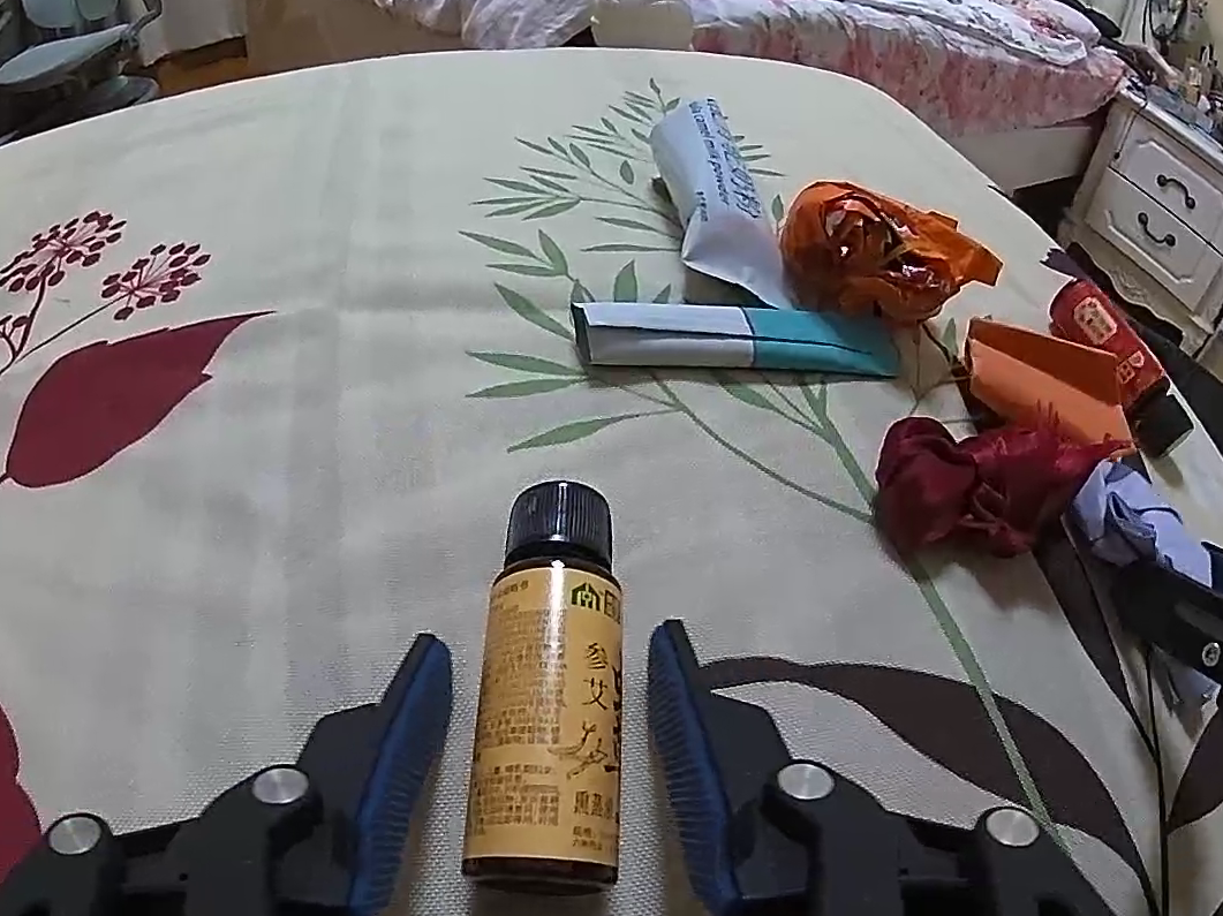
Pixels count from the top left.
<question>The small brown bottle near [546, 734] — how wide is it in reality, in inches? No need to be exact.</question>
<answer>The small brown bottle near [546, 734]: about 1 inch.</answer>
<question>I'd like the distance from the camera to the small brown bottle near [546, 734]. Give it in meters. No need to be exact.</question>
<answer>Looks like 0.10 meters.</answer>
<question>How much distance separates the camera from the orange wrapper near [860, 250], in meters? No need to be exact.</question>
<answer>Maybe 0.18 meters.</answer>
